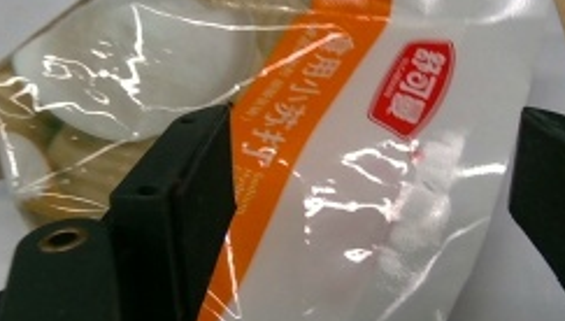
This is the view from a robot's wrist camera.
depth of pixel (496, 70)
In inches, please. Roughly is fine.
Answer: 8 in
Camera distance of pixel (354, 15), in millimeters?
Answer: 212 mm
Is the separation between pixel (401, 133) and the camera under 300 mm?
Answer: Yes
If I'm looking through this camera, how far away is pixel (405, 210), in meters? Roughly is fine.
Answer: 0.16 m
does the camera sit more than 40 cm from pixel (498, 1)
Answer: No
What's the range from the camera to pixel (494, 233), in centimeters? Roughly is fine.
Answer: 16 cm
